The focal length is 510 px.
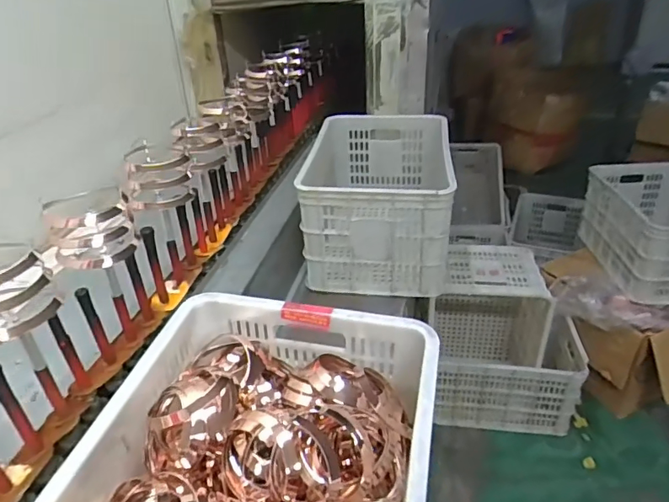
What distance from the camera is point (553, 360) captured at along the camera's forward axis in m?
1.743

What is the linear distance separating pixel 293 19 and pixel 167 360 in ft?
4.425

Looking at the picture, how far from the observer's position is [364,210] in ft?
3.599

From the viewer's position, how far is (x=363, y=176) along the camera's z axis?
1.575 metres

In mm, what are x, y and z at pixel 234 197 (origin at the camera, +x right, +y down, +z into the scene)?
(-239, -128, 1213)

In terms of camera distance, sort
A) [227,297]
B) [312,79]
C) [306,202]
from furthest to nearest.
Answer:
[312,79]
[306,202]
[227,297]

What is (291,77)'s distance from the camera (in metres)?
1.507

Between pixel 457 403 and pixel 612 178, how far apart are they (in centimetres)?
91.7

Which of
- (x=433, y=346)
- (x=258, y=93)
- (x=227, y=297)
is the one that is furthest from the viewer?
(x=258, y=93)

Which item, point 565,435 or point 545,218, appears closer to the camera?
point 565,435

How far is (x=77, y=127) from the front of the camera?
1233mm

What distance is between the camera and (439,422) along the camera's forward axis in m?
1.705

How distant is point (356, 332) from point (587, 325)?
1.236 m

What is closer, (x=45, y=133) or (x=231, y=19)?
(x=45, y=133)

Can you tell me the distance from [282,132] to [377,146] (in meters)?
0.284

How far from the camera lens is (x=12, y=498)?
0.611 m

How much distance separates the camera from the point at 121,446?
570 millimetres

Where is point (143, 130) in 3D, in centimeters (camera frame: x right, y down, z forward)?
(-54.4, -34.2, 144.5)

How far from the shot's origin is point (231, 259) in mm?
1067

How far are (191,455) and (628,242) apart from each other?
1474 millimetres

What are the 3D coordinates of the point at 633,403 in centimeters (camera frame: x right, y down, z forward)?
(96.1, 48.9, 162.9)

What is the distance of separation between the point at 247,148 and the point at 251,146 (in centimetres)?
3.8
